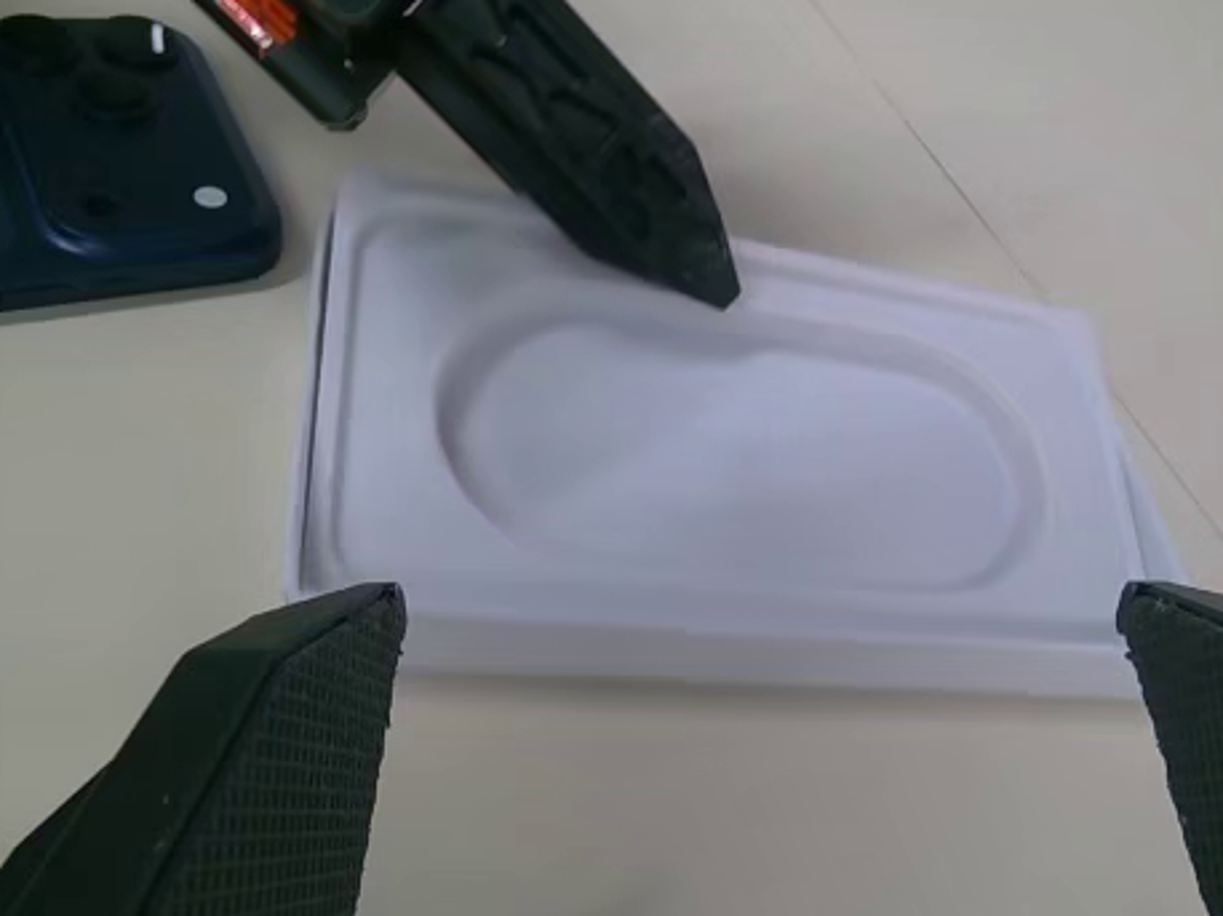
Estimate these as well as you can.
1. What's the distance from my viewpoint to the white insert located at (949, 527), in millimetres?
approx. 213 millimetres
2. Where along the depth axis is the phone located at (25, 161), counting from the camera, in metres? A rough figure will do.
approx. 0.20 metres
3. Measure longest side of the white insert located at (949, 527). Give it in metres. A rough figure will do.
approx. 0.18 metres
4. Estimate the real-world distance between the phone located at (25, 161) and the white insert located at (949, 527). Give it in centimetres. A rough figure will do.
approx. 19 centimetres
